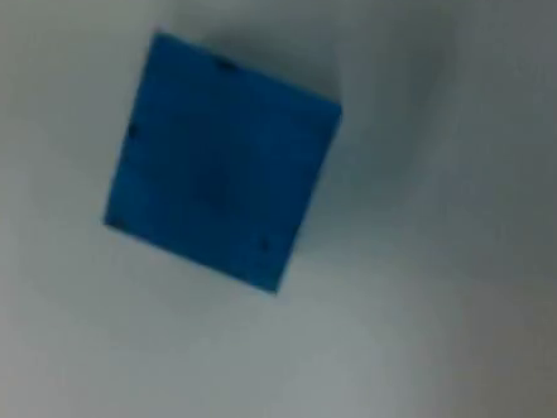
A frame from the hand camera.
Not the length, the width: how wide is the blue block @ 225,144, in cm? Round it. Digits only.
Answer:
5
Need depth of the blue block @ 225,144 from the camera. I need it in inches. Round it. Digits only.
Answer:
8
